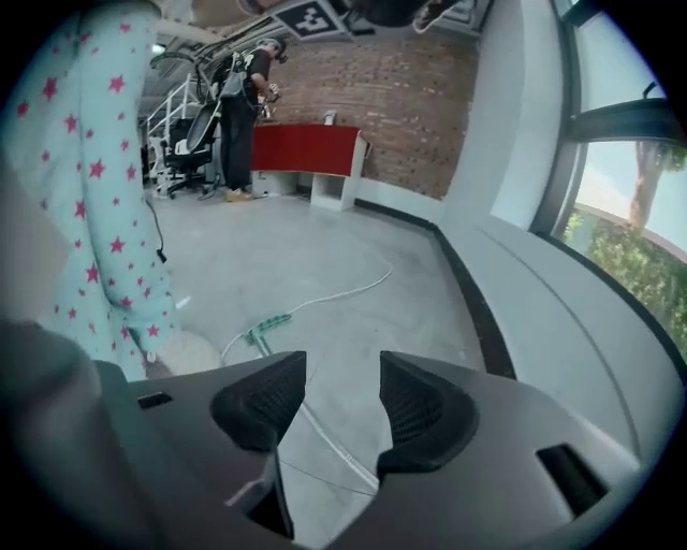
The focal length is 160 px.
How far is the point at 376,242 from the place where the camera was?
100.1 centimetres

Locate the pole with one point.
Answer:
[348,457]

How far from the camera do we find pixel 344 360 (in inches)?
13.52

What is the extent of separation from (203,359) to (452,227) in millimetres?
1517

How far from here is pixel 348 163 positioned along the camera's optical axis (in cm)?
130.7

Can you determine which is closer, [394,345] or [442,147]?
[394,345]

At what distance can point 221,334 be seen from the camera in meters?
0.33

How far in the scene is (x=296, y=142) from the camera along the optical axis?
1.36 m

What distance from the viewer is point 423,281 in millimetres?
691

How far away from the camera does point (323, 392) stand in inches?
10.71

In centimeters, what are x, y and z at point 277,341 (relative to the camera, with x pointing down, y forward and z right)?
(16.9, 35.2, -15.0)

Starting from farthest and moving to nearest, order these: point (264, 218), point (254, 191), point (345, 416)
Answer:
1. point (254, 191)
2. point (264, 218)
3. point (345, 416)

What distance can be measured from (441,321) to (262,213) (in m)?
1.33

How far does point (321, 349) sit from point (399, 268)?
556mm

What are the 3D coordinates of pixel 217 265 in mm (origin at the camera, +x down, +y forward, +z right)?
(-16, 547, -484)

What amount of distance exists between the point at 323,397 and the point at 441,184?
2087 mm

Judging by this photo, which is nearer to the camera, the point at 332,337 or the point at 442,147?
the point at 332,337

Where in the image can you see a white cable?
[334,297]

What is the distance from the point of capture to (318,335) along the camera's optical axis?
39.1cm
